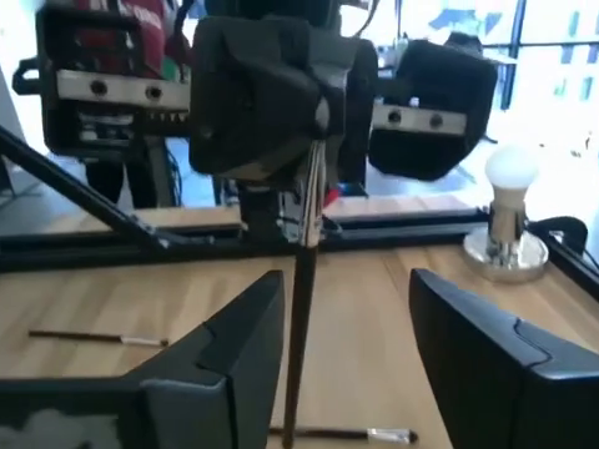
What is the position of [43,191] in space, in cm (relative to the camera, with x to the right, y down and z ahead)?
(-184.4, -23.9, 298.5)

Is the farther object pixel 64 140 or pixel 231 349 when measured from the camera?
pixel 64 140

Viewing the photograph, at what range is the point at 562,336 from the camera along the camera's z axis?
14.85 inches

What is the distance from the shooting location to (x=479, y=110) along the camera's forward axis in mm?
179

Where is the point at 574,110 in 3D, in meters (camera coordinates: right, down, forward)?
(2.664, -1.106, 3.788)

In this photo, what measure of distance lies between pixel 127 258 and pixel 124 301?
8.3 cm

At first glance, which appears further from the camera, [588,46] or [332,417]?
[588,46]

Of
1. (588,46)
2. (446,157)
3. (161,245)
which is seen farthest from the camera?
(588,46)

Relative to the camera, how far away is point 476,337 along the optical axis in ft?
0.235

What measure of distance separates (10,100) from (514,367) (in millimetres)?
3752

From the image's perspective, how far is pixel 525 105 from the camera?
157.57 inches

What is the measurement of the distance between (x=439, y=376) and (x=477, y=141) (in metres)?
0.131

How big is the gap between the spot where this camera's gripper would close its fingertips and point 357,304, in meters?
0.341

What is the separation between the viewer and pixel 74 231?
0.612 metres

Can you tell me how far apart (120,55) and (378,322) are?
0.335 meters

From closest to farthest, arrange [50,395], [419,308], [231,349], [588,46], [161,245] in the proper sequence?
[50,395]
[231,349]
[419,308]
[161,245]
[588,46]

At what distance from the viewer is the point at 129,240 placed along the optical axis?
0.535 metres

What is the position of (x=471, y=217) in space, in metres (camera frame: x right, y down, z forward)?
(0.247, -0.010, 0.575)

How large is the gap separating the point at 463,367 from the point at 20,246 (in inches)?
24.83

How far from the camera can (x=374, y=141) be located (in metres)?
0.194

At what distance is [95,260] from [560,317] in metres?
0.549

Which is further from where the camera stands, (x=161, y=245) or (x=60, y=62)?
(x=161, y=245)

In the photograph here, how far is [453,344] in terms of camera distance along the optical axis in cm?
8.0

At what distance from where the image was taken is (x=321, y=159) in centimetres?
11.7

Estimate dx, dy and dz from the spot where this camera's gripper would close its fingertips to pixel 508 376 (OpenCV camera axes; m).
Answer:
(0.018, 0.006, -0.046)

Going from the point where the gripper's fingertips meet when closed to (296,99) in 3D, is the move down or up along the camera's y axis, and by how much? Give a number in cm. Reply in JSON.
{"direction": "up", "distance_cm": 5.1}

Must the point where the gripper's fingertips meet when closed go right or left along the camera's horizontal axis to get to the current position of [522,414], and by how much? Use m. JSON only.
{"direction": "right", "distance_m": 0.018}
